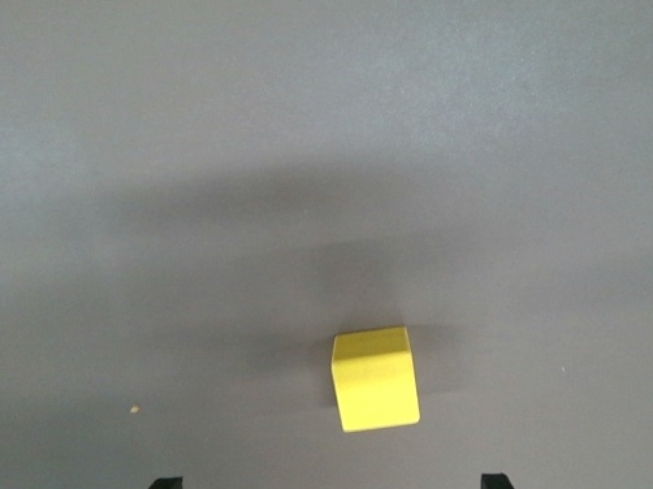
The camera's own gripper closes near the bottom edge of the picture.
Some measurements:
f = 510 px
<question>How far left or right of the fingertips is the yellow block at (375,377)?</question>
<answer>Estimate: 1.8 cm to the right.</answer>
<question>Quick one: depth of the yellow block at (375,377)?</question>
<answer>Somewhere near 31.1 cm.</answer>
